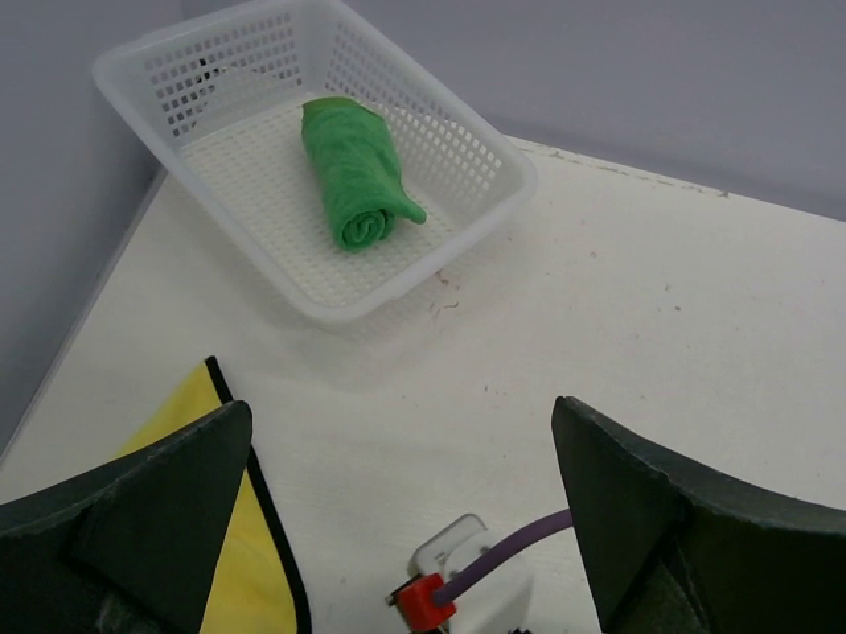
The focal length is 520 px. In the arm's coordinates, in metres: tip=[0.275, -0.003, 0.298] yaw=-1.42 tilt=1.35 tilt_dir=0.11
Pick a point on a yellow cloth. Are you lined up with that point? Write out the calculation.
Yellow cloth: at (251, 601)
Spot straight below the gripper: (356, 533)
Gap right in the image ~ -0.071 m
Gap up in the image ~ -0.048 m
Image right, in the arm's axes = (cos(yaw), sin(yaw)) = (cos(-1.42), sin(-1.42)) = (0.150, -0.989)
Image up, in the arm's axes = (-sin(yaw), cos(yaw)) = (0.989, 0.150)
Move = gap right * image right + gap up * image up = -0.071 * (0.150, -0.989) + (-0.048) * (0.989, 0.150) = (-0.058, 0.063) m
Goal = tip + move = (0.275, -0.003) + (-0.058, 0.063) = (0.217, 0.060) m
Distance to move = sqrt((-0.058)**2 + 0.063**2) = 0.086 m
Lined up (within 0.02 m)? 0.086 >= 0.02, so no
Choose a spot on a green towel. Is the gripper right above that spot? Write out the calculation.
Green towel: at (348, 141)
Spot straight below the gripper: (356, 533)
Gap right in the image ~ -0.034 m
Gap up in the image ~ 0.345 m
Image right, in the arm's axes = (cos(yaw), sin(yaw)) = (cos(-1.42), sin(-1.42)) = (0.150, -0.989)
Image up, in the arm's axes = (-sin(yaw), cos(yaw)) = (0.989, 0.150)
Move = gap right * image right + gap up * image up = -0.034 * (0.150, -0.989) + 0.345 * (0.989, 0.150) = (0.336, 0.085) m
Goal = tip + move = (0.275, -0.003) + (0.336, 0.085) = (0.611, 0.082) m
Distance to move = sqrt(0.336**2 + 0.085**2) = 0.347 m
Lined up (within 0.02 m)? 0.347 >= 0.02, so no
